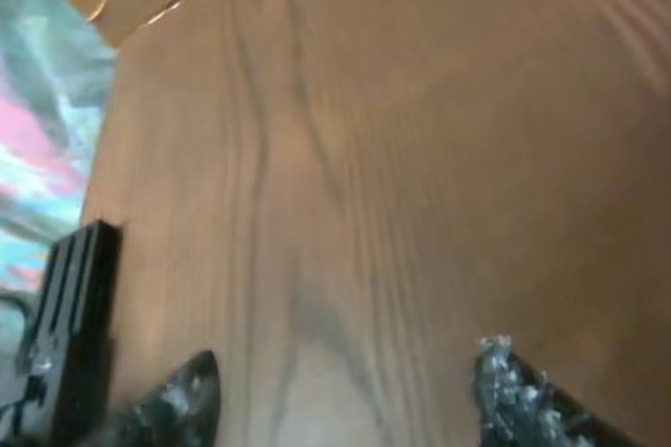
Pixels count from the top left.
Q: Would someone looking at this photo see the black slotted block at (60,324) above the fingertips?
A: yes
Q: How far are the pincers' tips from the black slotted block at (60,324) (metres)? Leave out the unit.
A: 0.307
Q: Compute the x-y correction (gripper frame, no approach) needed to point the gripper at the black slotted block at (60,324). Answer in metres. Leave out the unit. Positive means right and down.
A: (-0.204, 0.124)
